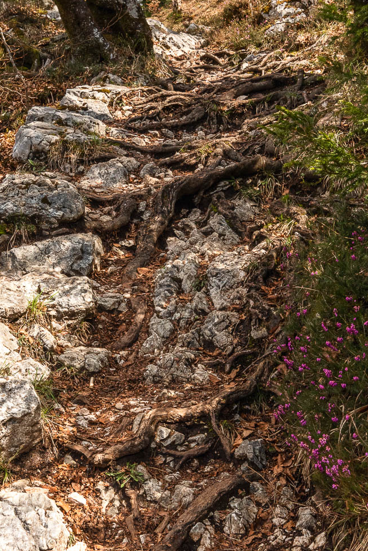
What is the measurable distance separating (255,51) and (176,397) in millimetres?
9860

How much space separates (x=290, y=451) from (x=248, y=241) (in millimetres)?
3126

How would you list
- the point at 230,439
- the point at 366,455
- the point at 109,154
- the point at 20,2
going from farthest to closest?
the point at 20,2, the point at 109,154, the point at 230,439, the point at 366,455

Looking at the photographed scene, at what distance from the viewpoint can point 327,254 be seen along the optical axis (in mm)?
4414

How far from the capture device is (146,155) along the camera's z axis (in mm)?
8529

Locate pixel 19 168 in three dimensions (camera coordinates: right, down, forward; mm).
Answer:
(-2711, -1773, 7696)

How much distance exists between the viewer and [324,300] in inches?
151

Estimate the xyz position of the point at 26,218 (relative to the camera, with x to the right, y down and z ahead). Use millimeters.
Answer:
(-2155, -776, 6397)

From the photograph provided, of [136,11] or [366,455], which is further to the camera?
[136,11]

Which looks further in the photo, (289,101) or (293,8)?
(293,8)

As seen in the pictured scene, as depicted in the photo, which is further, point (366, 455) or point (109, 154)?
point (109, 154)

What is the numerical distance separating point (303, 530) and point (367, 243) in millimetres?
2449

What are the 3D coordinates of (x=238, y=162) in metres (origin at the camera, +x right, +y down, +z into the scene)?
(0.85, -1.79, 7.37)

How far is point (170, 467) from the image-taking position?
4.07 meters

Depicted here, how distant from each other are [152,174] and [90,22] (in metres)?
5.44

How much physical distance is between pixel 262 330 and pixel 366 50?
509 centimetres

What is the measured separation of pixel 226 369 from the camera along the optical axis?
480cm

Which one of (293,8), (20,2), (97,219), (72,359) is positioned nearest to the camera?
(72,359)

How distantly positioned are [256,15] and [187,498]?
1290 cm

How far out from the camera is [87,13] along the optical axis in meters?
10.9

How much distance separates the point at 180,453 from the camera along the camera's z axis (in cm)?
412

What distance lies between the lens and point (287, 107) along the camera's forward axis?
8471 millimetres

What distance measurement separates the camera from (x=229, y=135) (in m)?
8.47
